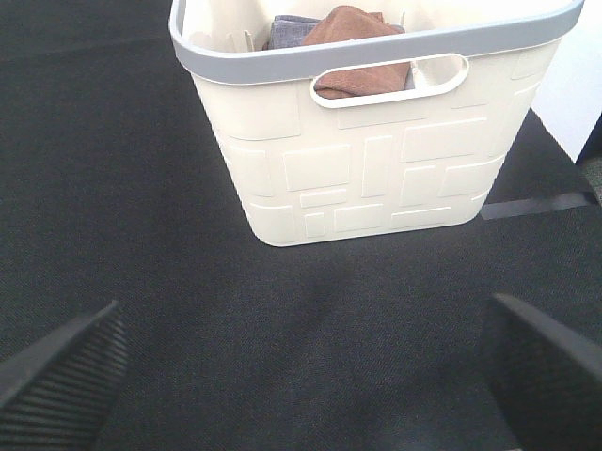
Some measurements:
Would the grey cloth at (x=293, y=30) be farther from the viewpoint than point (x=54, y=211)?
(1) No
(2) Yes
2
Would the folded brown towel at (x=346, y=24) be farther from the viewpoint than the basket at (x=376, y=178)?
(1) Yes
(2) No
1
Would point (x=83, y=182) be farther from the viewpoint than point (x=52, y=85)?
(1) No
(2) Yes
1
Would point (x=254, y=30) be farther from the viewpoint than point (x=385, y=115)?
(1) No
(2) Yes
2
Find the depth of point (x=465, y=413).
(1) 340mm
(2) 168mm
1
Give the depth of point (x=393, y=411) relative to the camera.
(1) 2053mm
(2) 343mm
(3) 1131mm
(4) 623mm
2
